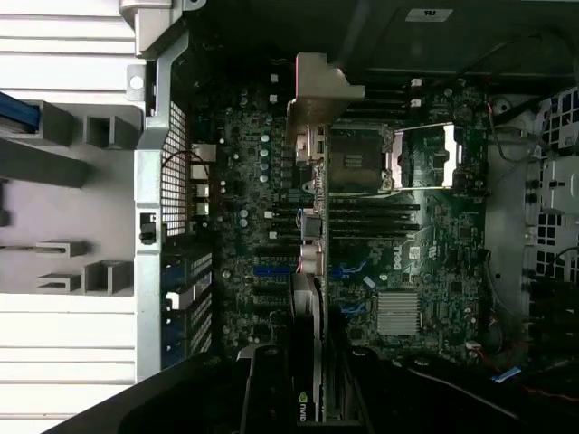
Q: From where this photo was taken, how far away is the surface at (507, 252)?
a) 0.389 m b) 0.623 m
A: a) 0.389 m
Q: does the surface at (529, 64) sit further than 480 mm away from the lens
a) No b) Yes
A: a) No
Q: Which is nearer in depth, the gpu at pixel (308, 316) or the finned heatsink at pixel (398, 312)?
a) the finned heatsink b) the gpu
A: b) the gpu
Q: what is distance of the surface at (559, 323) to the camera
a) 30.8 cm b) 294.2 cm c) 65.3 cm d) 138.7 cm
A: a) 30.8 cm
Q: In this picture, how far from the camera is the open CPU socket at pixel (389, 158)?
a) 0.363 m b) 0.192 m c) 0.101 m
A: a) 0.363 m
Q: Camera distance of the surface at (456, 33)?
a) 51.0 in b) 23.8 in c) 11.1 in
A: c) 11.1 in
